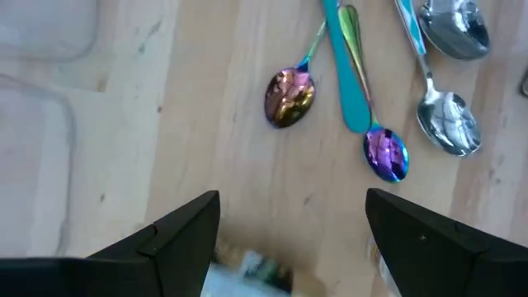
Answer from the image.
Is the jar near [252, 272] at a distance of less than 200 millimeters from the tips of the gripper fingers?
yes
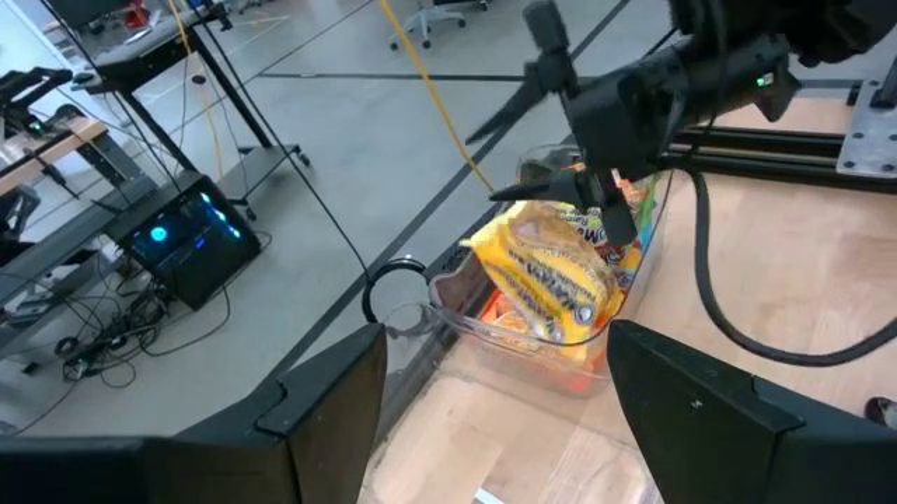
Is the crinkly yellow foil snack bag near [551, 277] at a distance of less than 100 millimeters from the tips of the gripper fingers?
no
